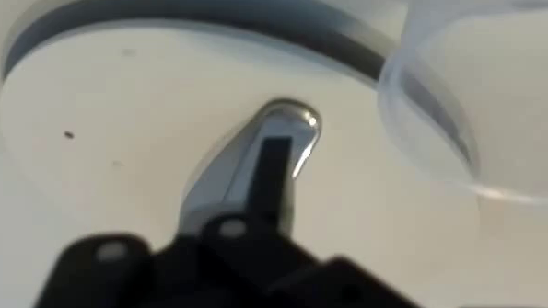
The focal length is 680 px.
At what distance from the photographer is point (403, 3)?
0.668 ft

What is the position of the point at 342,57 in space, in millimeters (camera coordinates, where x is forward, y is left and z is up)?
(230, -23, 33)

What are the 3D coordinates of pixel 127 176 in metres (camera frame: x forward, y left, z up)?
(0.300, 0.062, -0.009)

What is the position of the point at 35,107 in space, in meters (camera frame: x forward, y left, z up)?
(0.271, 0.091, 0.019)

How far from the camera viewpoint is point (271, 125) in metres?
0.234

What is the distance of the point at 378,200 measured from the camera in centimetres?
27.1

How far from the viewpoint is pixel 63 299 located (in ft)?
0.337

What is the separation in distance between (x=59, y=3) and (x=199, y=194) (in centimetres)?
9.3

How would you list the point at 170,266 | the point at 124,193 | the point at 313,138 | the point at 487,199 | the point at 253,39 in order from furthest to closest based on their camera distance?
the point at 124,193
the point at 487,199
the point at 313,138
the point at 253,39
the point at 170,266

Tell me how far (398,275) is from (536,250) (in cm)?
6.6

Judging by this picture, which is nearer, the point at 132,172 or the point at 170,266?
the point at 170,266

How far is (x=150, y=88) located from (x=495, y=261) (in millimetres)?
187

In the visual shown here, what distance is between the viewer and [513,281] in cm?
33.7

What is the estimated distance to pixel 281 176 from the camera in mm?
137

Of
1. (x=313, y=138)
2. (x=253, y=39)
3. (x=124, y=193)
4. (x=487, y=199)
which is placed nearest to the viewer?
(x=253, y=39)

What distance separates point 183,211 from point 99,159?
43 mm

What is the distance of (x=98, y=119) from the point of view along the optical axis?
0.267m

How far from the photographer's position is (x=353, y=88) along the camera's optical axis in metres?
0.218

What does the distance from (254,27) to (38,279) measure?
320 mm

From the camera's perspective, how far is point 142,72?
23.5 cm

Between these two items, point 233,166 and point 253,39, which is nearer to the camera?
point 253,39

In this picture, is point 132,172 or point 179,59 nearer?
point 179,59

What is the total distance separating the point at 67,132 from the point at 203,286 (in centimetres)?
18.2
